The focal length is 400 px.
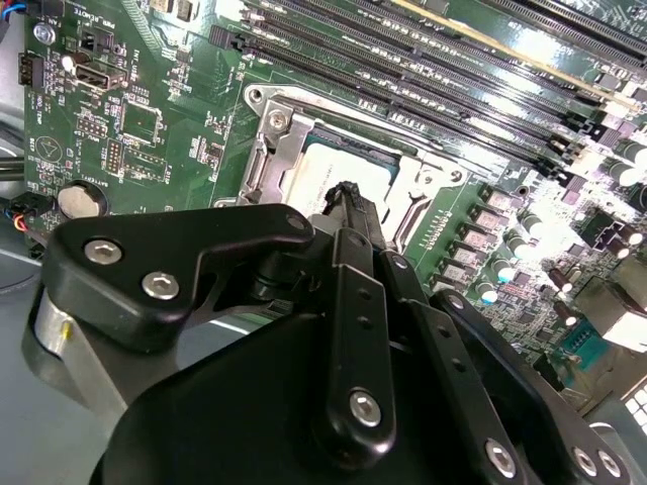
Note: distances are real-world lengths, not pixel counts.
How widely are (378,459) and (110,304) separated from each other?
0.050 m

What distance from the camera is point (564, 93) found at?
0.160m

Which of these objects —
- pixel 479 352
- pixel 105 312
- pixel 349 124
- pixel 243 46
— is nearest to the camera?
pixel 105 312

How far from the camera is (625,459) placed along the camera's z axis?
178 millimetres

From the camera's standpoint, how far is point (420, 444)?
0.231 ft

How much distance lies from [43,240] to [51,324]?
0.520 ft

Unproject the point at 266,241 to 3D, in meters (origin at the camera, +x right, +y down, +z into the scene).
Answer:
(-0.014, 0.001, 0.100)

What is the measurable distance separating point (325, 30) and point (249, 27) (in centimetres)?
2.9

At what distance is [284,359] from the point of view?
75 millimetres

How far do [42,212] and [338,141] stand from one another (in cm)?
15.0

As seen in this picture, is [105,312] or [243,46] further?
[243,46]

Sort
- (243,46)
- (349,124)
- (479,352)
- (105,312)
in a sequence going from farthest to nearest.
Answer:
(349,124) → (243,46) → (479,352) → (105,312)

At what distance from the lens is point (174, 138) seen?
0.594 ft

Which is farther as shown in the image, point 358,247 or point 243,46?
point 243,46

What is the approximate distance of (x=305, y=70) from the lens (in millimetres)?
161

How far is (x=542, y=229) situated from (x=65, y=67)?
214 millimetres

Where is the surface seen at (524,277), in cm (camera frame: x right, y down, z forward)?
(10.3, 2.0, 20.4)

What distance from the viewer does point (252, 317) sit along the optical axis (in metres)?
0.226

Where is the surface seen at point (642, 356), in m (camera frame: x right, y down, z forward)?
(0.153, 0.056, 0.189)

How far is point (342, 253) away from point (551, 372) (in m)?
0.178

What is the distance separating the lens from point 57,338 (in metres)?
0.074

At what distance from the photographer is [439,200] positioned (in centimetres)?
18.8

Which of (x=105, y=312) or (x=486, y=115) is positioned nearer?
(x=105, y=312)
